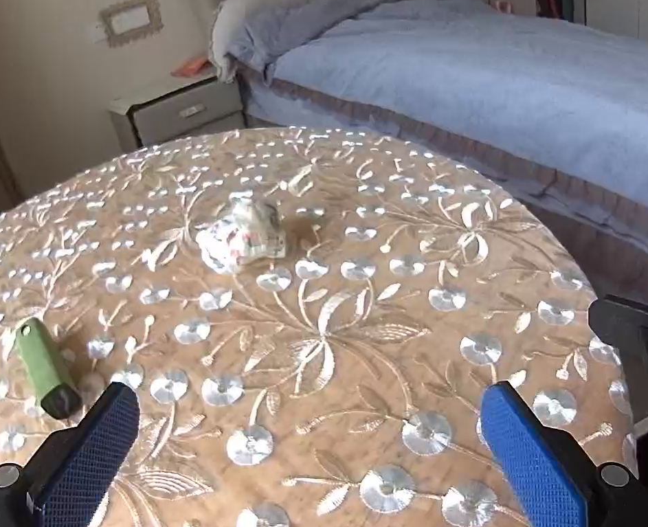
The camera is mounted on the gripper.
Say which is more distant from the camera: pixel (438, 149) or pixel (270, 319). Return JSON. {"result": "pixel (438, 149)"}
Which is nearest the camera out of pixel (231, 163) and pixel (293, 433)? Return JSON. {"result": "pixel (293, 433)"}
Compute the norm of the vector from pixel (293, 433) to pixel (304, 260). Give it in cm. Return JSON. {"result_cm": 14.2}
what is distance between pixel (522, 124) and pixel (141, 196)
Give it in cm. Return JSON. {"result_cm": 74.2}
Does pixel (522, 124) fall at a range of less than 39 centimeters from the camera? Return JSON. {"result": false}
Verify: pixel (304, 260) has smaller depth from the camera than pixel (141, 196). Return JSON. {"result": true}
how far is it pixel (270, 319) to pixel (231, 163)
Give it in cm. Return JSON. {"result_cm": 27.8}
